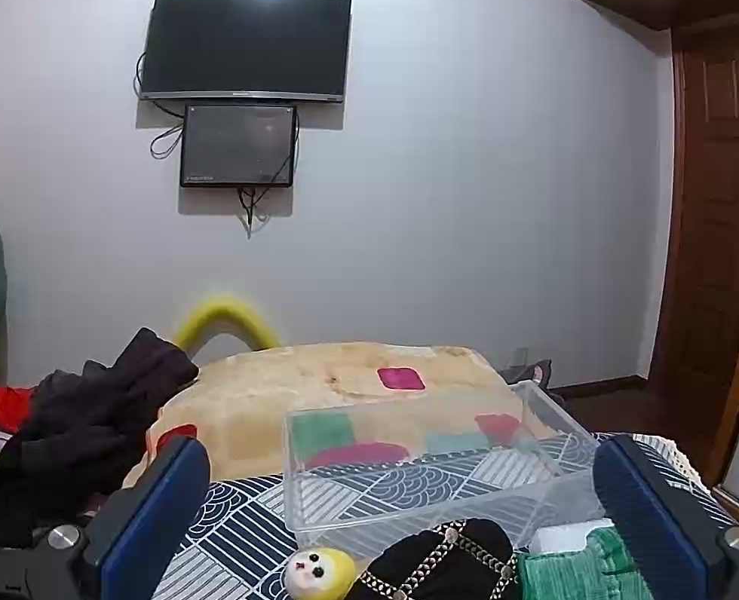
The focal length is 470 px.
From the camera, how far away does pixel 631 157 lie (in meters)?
1.963

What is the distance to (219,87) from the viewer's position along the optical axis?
4.612 ft

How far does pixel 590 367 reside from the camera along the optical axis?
2164 millimetres

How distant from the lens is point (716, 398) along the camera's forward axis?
1703 mm

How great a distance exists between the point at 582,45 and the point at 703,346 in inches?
61.33

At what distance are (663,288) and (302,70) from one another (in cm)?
202.0

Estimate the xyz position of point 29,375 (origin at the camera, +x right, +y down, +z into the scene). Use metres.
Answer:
(-1.356, 0.287, 1.461)

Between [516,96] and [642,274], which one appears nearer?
[516,96]

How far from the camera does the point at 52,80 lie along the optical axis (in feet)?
4.183

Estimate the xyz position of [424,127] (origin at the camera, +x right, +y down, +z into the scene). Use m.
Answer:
(0.206, -0.662, 1.686)

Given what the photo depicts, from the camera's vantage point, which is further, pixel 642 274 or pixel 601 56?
pixel 642 274

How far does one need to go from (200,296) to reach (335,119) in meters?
0.803

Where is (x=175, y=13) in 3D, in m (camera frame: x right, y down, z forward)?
(-0.699, -1.002, 1.299)

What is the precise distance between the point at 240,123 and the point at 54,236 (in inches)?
31.62

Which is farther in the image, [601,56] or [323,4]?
[601,56]

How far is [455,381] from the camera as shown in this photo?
0.960 metres

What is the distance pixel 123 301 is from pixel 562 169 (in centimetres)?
187.9

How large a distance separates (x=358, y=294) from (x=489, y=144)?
80.3 cm

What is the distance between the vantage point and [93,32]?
1278 mm

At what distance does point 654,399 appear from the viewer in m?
2.123

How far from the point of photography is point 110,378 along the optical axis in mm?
871

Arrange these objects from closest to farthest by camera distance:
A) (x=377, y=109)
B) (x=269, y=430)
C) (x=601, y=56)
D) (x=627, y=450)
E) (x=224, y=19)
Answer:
(x=627, y=450), (x=269, y=430), (x=224, y=19), (x=377, y=109), (x=601, y=56)

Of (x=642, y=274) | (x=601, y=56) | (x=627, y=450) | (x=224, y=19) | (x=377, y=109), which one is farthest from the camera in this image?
(x=642, y=274)
